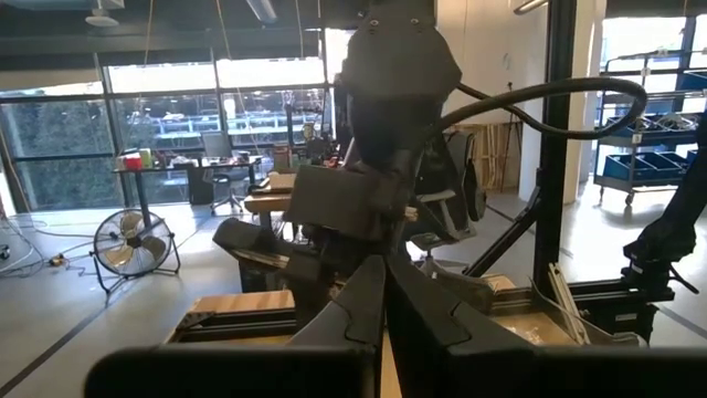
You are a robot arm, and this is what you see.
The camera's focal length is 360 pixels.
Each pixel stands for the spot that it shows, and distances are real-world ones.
Straight-line distance, the spot at (37, 111) to the spot at (17, 247): 1.67 m.
Measured from the camera, the spot at (50, 328) is 2.37 m away.
Going straight from the spot at (249, 334) to the spot at (211, 268) covers 2.77 m.
Looking at the spot at (415, 49) and the spot at (211, 268), the one further back is the spot at (211, 268).
Relative to the camera, the spot at (37, 111) sits at a depth of 4.26 m.
distance from the spot at (415, 49) to the spot at (50, 328) is roughly 3.14 m
